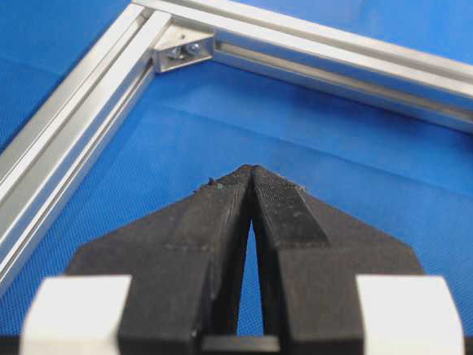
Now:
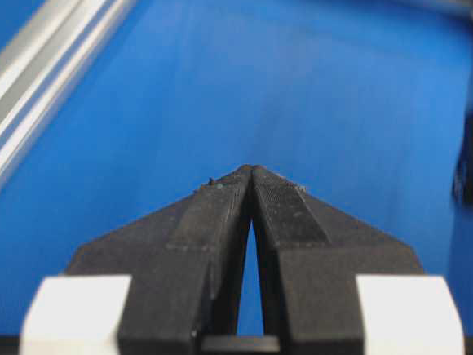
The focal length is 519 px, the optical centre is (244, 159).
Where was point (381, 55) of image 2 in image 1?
[390, 181]
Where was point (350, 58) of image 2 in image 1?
[356, 185]
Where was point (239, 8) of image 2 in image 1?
[236, 122]
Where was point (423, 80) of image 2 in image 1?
[437, 213]
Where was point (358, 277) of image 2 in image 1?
on the gripper
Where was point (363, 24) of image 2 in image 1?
[370, 142]
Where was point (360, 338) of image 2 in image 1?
on the gripper
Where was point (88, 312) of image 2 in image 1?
on the gripper
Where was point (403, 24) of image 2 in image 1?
[413, 143]
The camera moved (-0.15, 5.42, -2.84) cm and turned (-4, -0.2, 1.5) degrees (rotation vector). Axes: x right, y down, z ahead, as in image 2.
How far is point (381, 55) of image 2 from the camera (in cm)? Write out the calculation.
In image 1: (390, 181)
Lens distortion: small
Corrected for the turn = (390, 181) rotated by (4, 0.2, -1.5) degrees = (392, 141)
Parallax in y = 141 - 55 = 86 px
Pixels from centre = 141 - 159 = -18 px
Depth = (focal length * move down - pixels from centre * move ahead) / parallax = (519 * 5.42 - (-18) * (-2.84)) / 86 = (2812.98 - 51.12) / 86 = 2761.86 / 86 = 32.1 cm
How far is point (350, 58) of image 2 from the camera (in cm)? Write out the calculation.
In image 1: (356, 185)
Lens distortion: small
Corrected for the turn = (356, 185) rotated by (4, 0.2, -1.5) degrees = (358, 146)
Parallax in y = 146 - 58 = 88 px
Pixels from centre = 146 - 159 = -13 px
Depth = (focal length * move down - pixels from centre * move ahead) / parallax = (519 * 5.42 - (-13) * (-2.84)) / 88 = (2812.98 - 36.92) / 88 = 2776.06 / 88 = 31.5 cm
